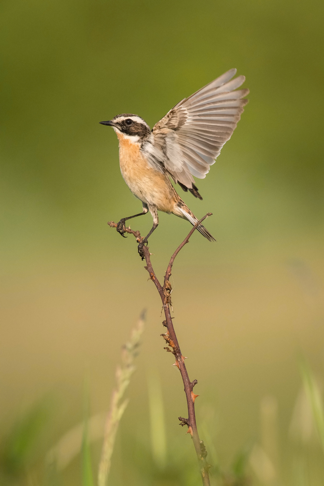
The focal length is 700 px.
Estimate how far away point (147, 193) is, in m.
0.514
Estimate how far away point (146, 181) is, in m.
0.517
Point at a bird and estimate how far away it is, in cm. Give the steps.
Location: (177, 148)
Endpoints: (117, 230), (235, 70)
Apparent span = √((235 - 117)² + (230 - 70)²) = 199 px
Actual span ≈ 14.5 cm
Depth = focal length · actual span / apparent span = 700 · 14.5 / 199 = 51.0 cm
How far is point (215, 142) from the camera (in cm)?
48.6
